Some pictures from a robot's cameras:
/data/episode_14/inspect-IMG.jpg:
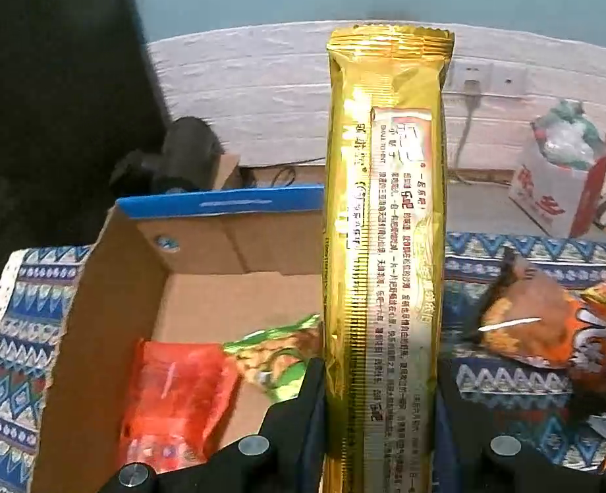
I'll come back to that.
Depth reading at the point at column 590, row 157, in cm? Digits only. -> 63.9
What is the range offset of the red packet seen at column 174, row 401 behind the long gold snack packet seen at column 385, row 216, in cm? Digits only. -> 19.3
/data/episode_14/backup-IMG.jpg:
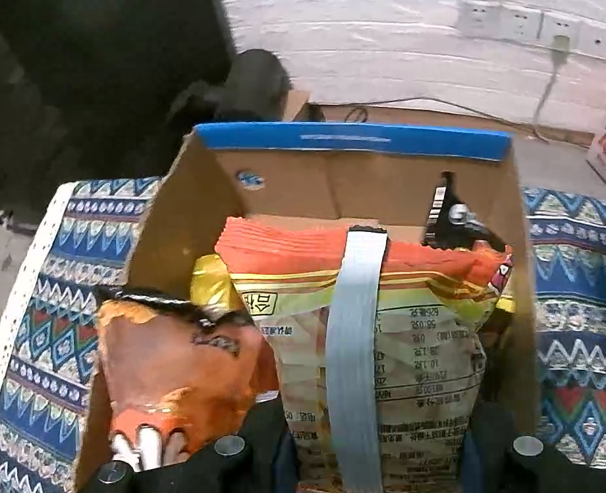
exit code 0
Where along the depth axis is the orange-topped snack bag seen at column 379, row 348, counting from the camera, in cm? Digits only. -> 8.3
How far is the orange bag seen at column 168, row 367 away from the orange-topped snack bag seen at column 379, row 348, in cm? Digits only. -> 12.7
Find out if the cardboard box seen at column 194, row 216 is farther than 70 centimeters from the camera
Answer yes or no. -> No
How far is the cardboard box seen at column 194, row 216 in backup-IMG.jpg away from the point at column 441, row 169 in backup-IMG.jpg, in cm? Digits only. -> 18.2
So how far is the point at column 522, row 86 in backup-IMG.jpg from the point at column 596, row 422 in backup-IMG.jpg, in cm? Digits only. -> 77.5
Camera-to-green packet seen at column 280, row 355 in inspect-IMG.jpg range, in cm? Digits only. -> 28.0
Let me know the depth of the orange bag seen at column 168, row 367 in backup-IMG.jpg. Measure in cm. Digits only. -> 17.5
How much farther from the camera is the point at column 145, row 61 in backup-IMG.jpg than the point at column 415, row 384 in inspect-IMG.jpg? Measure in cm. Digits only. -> 52.3
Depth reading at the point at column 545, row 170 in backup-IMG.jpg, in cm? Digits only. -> 78.2
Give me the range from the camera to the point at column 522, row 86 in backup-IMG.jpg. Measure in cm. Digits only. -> 74.7
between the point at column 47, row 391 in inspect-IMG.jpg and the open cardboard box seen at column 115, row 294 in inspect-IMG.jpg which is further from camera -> open cardboard box seen at column 115, row 294 in inspect-IMG.jpg
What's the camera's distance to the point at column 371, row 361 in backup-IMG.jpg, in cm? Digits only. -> 8.1
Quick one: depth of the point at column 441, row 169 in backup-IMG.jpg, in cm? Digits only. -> 26.5
